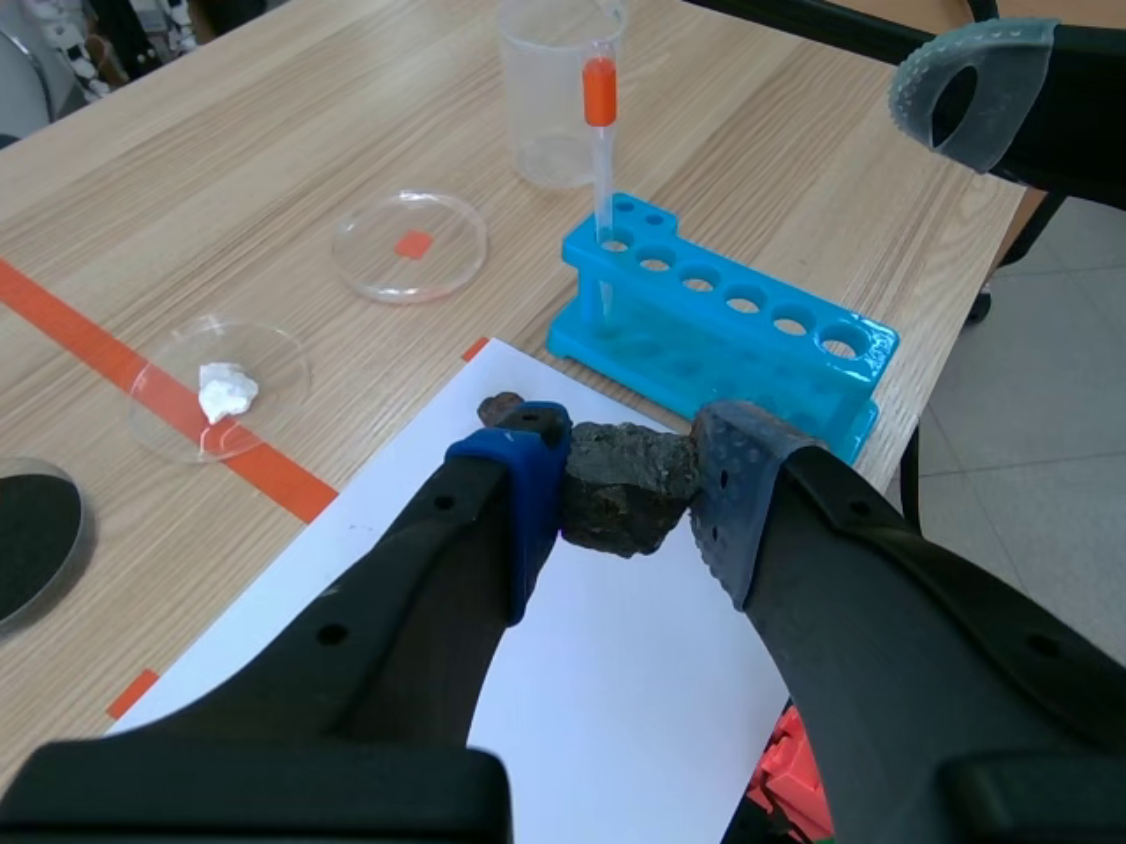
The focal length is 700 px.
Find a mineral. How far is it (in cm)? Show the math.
Location: (616, 480)
Opposite edges: (617, 554), (639, 425)
Size in the image = √((639 - 617)² + (554 - 425)²) = 131 px
Real size ≈ 2.7 cm
Distance = focal length · real size / size in the image = 700 · 2.7 / 131 = 14.4 cm
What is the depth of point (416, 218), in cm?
43.1
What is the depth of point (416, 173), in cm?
46.0
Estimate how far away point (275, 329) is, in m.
0.379
